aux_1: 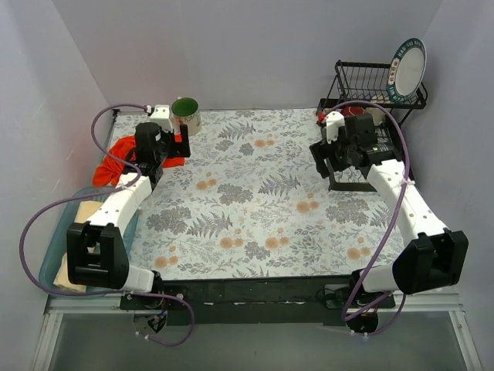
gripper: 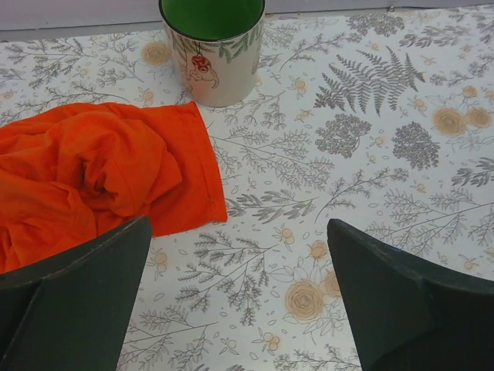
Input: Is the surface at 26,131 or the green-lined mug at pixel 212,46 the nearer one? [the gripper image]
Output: The green-lined mug at pixel 212,46
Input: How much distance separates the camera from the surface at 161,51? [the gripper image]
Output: About 40.1 centimetres
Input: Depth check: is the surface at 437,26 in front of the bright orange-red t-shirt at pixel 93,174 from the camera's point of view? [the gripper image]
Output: No
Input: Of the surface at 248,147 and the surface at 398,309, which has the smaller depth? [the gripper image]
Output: The surface at 398,309
